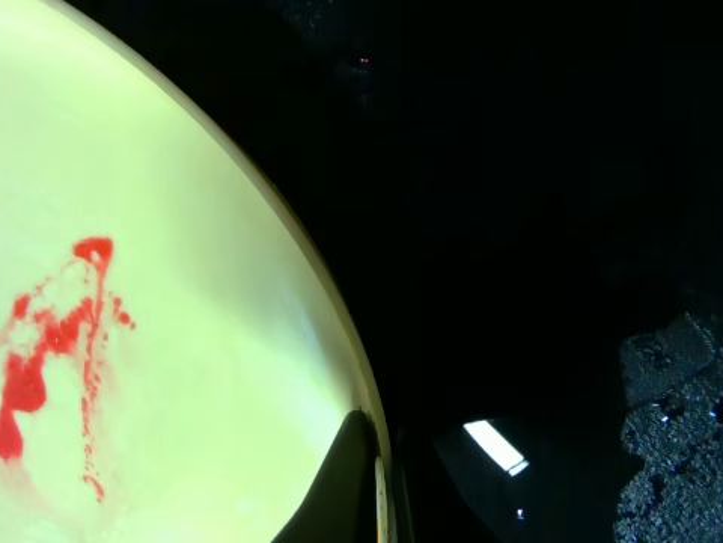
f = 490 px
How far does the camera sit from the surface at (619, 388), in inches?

Roughly 3.4 in.

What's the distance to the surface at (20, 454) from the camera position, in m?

Roughly 0.127 m.

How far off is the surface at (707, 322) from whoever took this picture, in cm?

Roughly 7.9 cm.

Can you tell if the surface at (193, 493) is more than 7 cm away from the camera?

Yes.

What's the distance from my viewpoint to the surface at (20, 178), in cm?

Roughly 9.8 cm.

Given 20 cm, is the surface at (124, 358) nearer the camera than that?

Yes.

